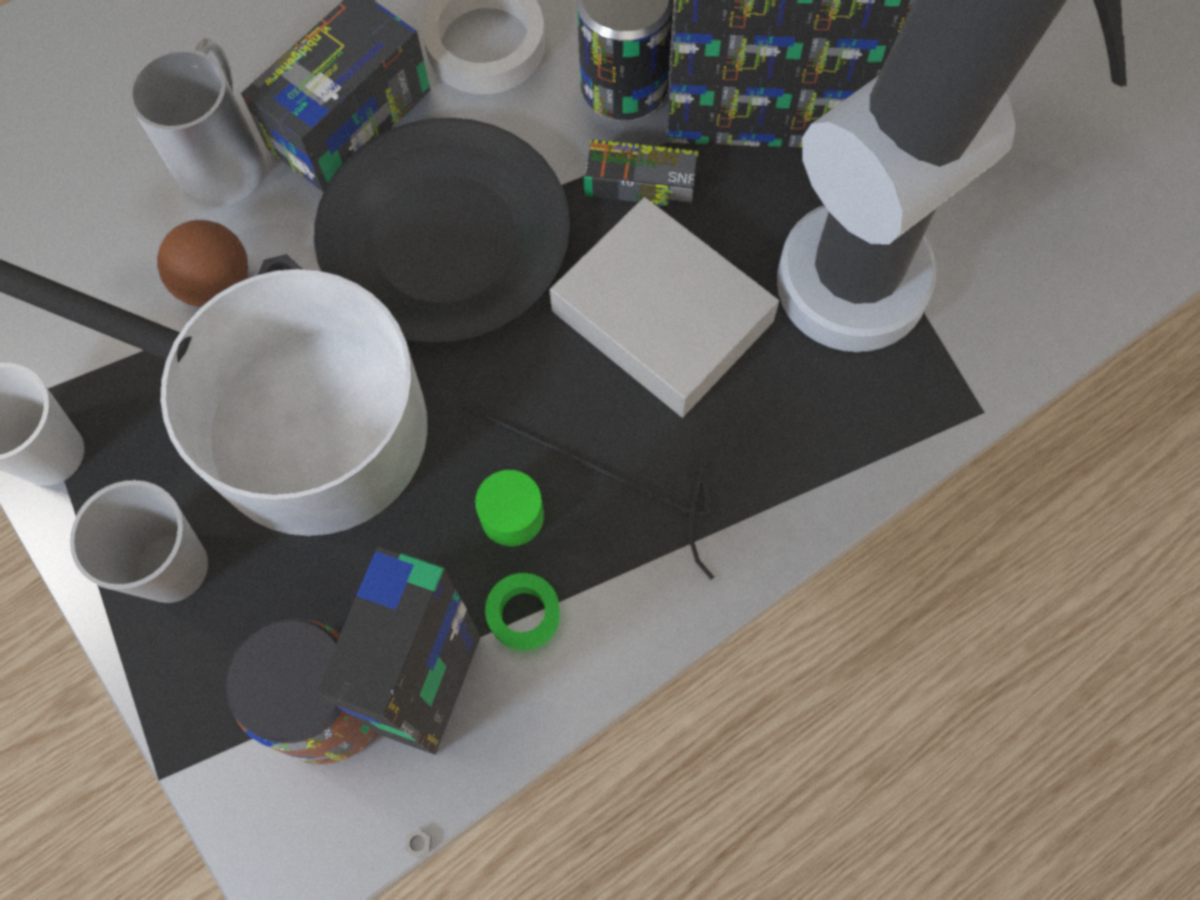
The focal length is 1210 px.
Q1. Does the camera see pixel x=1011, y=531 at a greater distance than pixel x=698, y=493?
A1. yes

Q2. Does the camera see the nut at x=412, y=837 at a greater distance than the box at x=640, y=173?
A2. no

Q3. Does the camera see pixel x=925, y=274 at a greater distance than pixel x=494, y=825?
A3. no

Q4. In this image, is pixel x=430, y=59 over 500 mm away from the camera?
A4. yes

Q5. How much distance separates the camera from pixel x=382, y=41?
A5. 945 mm

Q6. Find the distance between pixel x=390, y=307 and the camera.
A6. 937 mm

